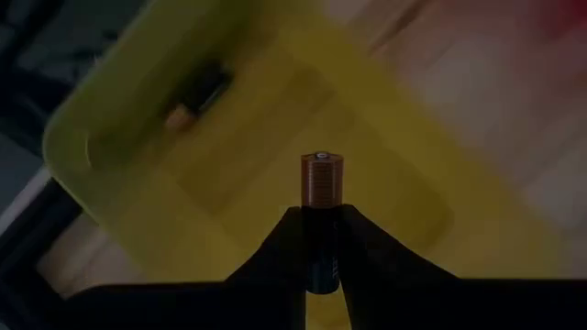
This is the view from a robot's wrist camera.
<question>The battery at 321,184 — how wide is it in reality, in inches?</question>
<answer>For the battery at 321,184, the width is 0.6 in.</answer>
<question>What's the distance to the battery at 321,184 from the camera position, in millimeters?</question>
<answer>The estimated depth of the battery at 321,184 from the camera is 102 mm.</answer>
